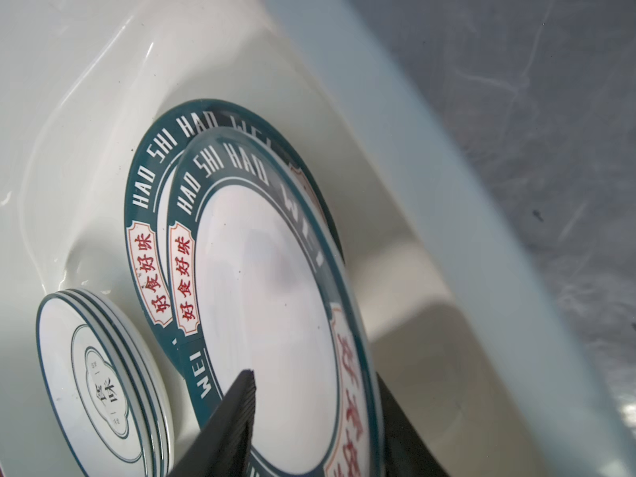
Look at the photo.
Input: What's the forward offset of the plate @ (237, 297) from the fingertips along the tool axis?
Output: 6.2 centimetres
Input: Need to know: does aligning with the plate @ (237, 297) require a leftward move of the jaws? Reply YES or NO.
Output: YES
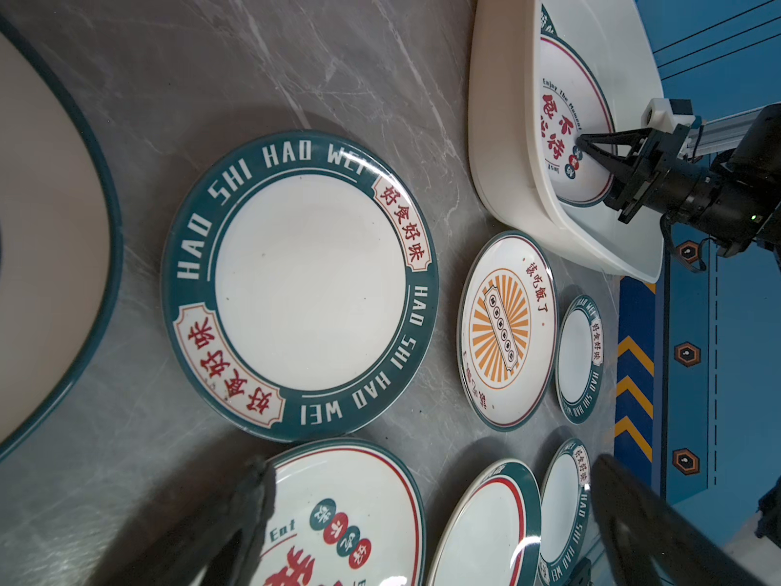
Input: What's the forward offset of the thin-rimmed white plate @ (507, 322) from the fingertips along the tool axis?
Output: 25.8 centimetres
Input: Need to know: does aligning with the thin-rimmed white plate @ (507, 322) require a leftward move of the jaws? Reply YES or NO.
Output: NO
